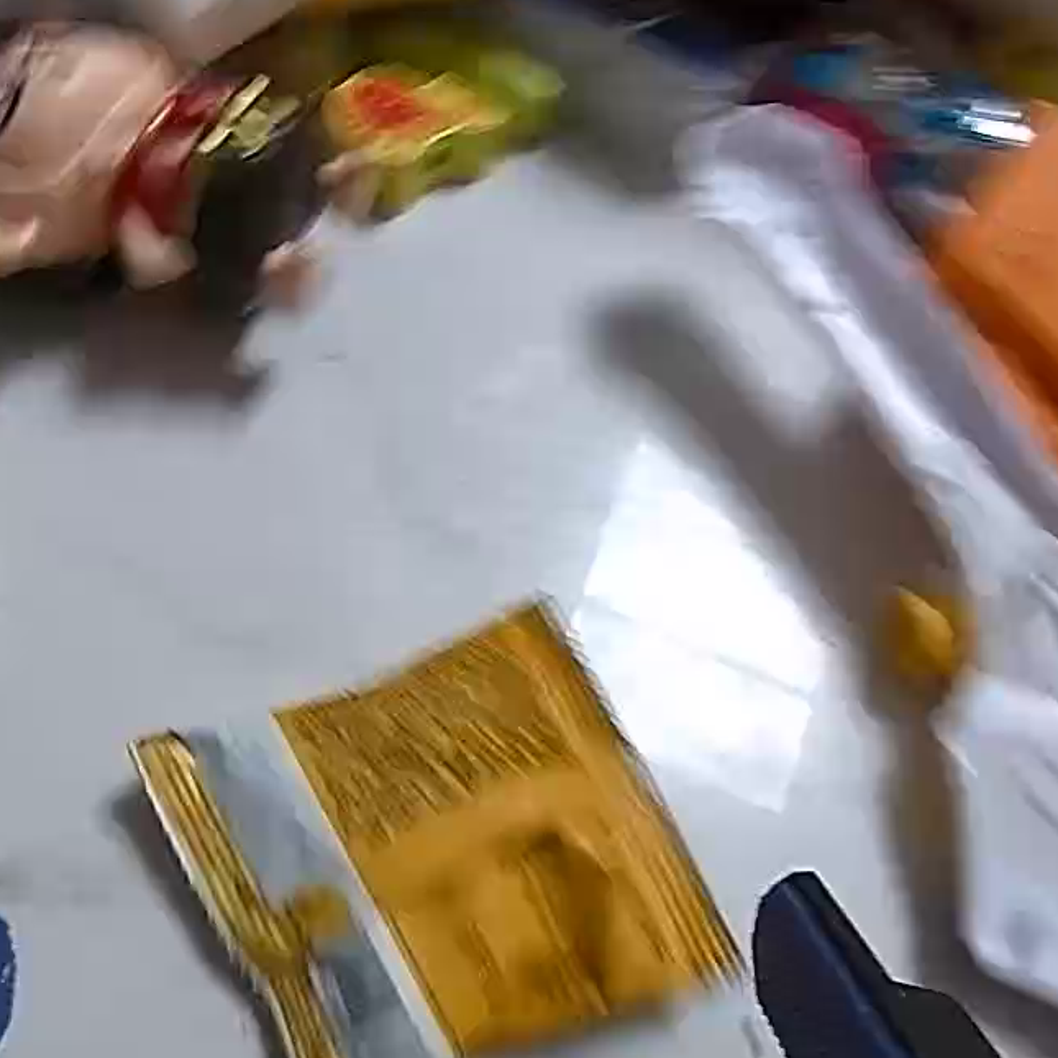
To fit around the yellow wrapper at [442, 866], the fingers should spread 0.07 meters.
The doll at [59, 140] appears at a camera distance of 0.17 meters.
